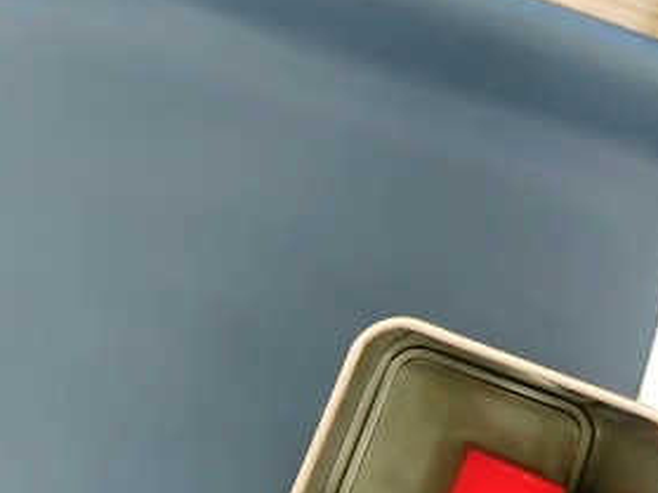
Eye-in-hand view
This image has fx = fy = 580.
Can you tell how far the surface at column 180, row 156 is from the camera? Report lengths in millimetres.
196
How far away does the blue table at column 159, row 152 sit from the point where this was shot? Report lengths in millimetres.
197
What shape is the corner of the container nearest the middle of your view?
It is rounded.
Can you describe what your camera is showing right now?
I see a blue-grey surface with part of a light-rimmed, olive-toned container in the lower right, and a bright red object inside it.
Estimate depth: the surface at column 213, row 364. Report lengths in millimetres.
188
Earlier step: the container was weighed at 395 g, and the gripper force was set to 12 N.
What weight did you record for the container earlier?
395 g
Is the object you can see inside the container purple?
No, it's red.
